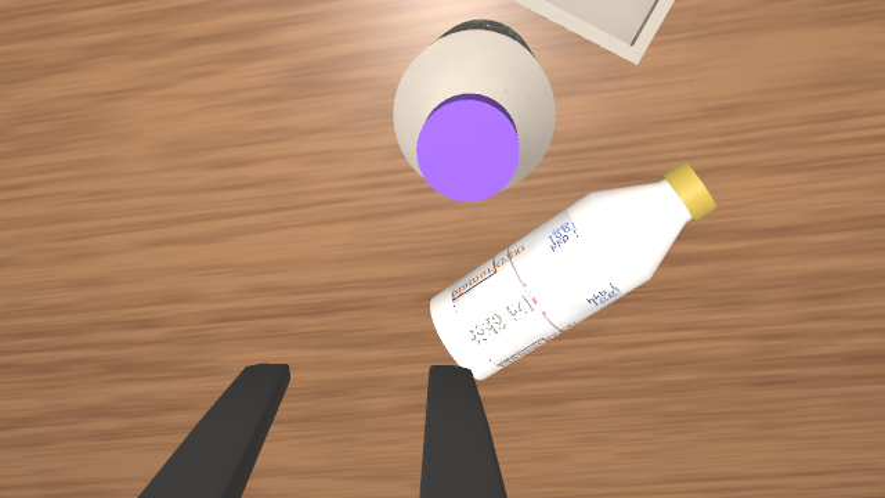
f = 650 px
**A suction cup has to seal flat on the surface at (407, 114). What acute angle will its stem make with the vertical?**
65 deg

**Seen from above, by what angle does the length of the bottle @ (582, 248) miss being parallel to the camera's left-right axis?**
37 deg

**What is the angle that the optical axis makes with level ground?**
68 deg

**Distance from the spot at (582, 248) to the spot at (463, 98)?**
0.170 meters

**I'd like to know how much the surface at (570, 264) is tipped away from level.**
24 deg

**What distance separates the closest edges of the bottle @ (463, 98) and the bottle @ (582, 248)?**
0.054 meters

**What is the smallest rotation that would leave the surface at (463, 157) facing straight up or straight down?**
0 deg

